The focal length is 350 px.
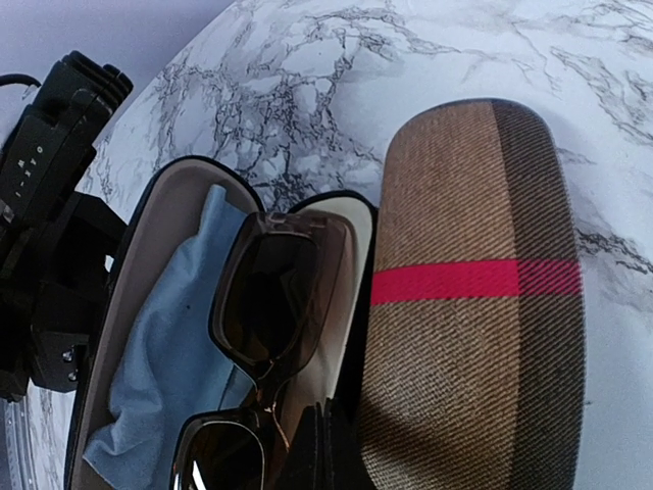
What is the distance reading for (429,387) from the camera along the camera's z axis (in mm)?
77

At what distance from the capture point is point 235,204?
140 mm

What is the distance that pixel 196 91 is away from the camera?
304mm

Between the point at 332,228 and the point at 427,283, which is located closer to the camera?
the point at 427,283

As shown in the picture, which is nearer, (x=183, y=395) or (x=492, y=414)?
(x=492, y=414)

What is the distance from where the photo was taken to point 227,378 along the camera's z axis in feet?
0.430

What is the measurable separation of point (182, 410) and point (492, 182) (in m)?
0.132

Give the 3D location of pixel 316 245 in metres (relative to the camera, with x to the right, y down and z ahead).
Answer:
(-0.001, 0.001, 0.130)

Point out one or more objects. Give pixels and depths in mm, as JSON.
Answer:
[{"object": "blue cloth", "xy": [172, 378], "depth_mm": 115}, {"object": "open striped case", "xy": [468, 287], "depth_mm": 81}]

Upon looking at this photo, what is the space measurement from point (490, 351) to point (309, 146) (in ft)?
0.484

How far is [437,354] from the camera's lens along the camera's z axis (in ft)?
0.259

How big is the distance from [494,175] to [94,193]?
0.408 metres

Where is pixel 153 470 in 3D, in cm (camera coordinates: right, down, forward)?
(-6.1, 8.5, 10.2)

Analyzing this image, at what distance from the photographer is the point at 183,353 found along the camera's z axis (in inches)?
4.66

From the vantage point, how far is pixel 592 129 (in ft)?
0.370

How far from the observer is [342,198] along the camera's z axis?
5.46 inches

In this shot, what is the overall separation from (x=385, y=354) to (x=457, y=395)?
0.075ft
